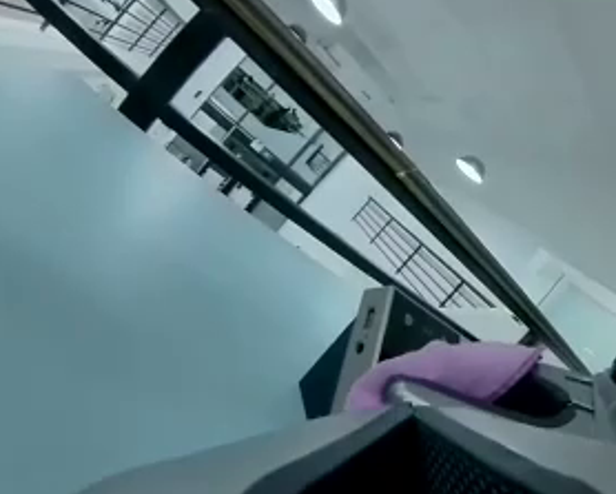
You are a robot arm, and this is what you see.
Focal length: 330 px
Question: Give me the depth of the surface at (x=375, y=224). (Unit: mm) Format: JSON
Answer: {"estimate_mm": 6897}

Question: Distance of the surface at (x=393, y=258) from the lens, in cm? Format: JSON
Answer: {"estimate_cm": 638.8}

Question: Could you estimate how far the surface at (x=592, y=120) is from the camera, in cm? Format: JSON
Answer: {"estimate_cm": 254.8}

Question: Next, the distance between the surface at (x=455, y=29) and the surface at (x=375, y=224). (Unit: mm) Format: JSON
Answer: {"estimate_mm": 4246}

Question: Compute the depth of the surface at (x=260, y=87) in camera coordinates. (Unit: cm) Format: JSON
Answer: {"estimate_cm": 677.1}

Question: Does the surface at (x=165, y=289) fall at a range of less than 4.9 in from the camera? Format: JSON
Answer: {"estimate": false}

